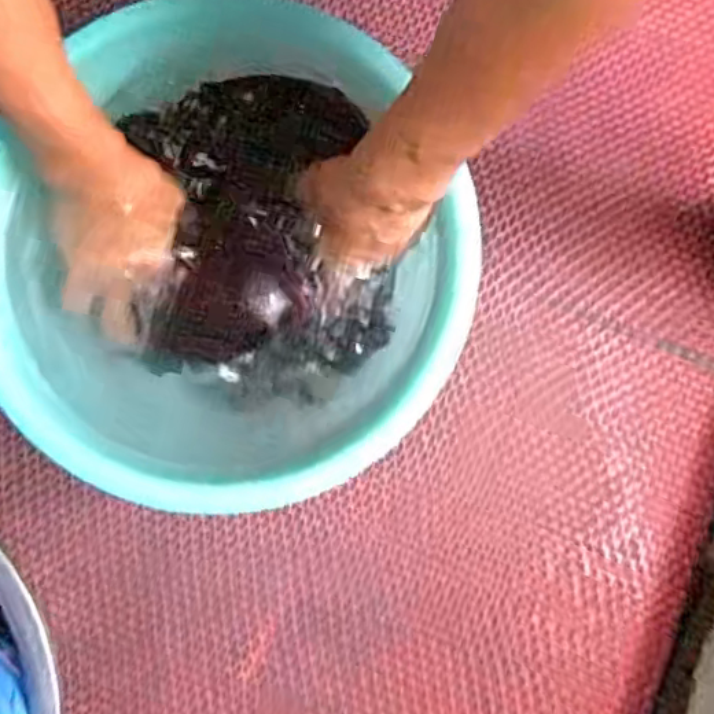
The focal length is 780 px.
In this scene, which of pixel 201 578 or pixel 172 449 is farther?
pixel 201 578

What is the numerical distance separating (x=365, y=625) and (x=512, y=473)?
0.158m

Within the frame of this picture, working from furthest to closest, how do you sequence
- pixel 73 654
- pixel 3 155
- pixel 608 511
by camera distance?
pixel 608 511
pixel 73 654
pixel 3 155

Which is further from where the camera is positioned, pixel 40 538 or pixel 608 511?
pixel 608 511

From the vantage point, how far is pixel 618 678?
616mm

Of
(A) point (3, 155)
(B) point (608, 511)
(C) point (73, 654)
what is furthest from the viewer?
(B) point (608, 511)

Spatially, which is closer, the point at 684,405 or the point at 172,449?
the point at 172,449

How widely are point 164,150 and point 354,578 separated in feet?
1.127

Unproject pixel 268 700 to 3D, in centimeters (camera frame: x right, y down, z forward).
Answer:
(-6.9, 24.1, 61.0)

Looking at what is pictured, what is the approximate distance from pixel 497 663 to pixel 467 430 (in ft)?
0.527

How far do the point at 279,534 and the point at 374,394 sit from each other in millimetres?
161

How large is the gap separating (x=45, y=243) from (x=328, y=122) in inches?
8.21

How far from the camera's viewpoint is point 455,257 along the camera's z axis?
50.1cm

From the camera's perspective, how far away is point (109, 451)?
492 mm

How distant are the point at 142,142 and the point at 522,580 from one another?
1.383 feet

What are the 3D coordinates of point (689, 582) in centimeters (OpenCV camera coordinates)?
(22.3, 14.8, 62.5)

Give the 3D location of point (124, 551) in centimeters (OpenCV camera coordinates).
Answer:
(-17.5, 14.2, 59.3)

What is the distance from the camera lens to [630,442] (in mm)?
649

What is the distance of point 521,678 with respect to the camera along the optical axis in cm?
62.3

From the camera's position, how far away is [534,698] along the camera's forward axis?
0.620 m

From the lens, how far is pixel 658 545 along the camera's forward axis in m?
0.636

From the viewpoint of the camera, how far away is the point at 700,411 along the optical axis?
645 mm

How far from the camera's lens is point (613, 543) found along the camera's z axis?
63.9 centimetres
